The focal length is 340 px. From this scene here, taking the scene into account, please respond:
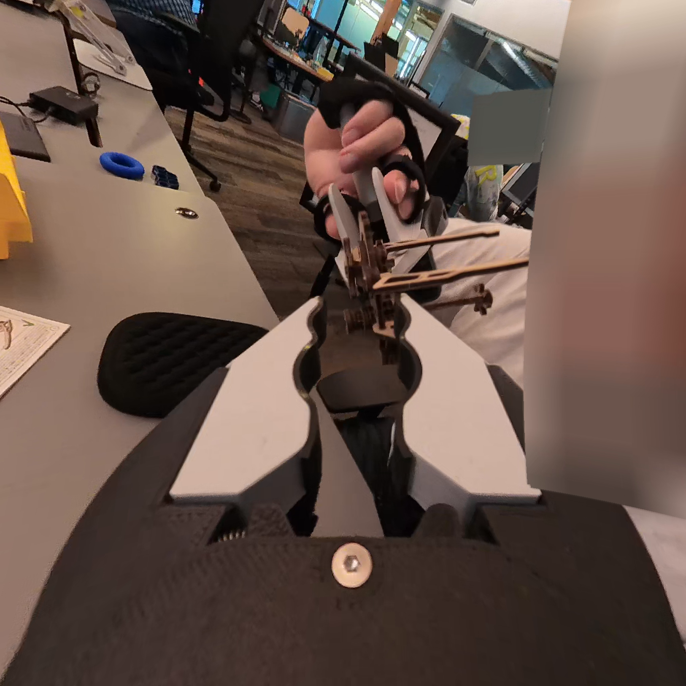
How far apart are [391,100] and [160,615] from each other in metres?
0.270

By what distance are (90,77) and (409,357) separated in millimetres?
1122

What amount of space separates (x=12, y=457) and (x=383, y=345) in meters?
0.279

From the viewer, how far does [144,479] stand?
70mm

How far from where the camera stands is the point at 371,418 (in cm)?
68.8

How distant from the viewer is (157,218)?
0.530 m

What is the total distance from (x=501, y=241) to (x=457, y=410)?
0.421 meters

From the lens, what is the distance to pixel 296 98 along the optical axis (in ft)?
12.119

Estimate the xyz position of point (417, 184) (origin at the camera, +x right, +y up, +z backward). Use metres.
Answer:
(0.052, 0.107, -0.219)

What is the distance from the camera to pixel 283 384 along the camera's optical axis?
0.090m

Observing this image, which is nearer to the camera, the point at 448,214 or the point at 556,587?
the point at 556,587

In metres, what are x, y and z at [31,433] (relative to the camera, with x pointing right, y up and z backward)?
(-0.230, -0.066, -0.273)

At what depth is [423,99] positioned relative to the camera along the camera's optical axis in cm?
57.3

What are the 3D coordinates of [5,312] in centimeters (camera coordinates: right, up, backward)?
(-30.3, 2.9, -32.8)

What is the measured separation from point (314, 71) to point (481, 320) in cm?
455.8

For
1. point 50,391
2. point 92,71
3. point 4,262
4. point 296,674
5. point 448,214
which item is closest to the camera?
point 296,674

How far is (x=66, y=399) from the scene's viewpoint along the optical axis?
0.983 ft

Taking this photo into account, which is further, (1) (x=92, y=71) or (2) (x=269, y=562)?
(1) (x=92, y=71)

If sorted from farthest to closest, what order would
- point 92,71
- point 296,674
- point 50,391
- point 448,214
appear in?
point 448,214 → point 92,71 → point 50,391 → point 296,674

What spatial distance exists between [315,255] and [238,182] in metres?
0.834

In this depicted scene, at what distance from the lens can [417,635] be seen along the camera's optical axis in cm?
4.5

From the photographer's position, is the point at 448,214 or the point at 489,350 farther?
the point at 448,214

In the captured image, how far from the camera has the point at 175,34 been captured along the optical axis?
58.27 inches
